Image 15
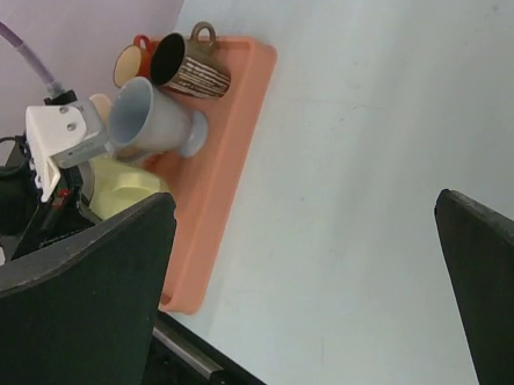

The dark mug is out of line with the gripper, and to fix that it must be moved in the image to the right.
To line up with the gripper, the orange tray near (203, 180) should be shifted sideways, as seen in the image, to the right.
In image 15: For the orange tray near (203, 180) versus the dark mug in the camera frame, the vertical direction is down.
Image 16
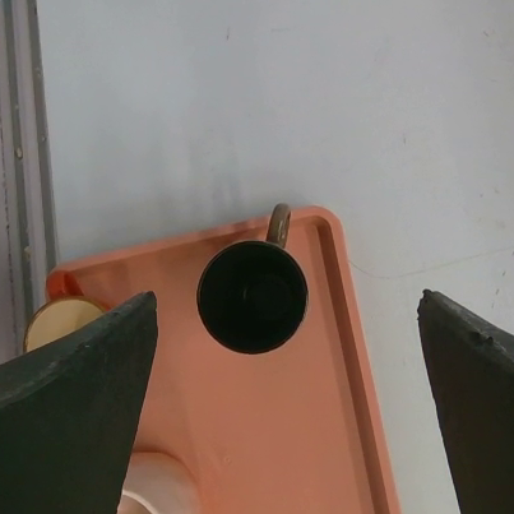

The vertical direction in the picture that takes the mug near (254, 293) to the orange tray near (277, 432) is down.
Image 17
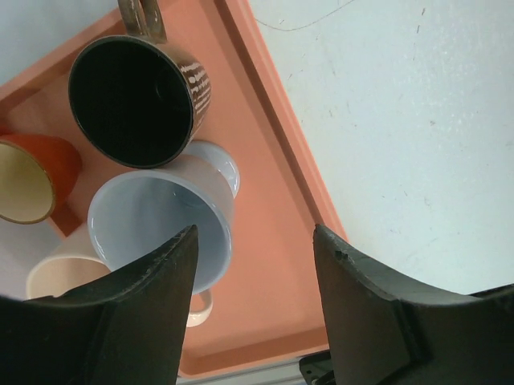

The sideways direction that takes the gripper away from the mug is right.
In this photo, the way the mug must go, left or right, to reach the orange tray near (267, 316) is right.
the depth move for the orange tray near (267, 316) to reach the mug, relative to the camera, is closer
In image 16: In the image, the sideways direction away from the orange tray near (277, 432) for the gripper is right.
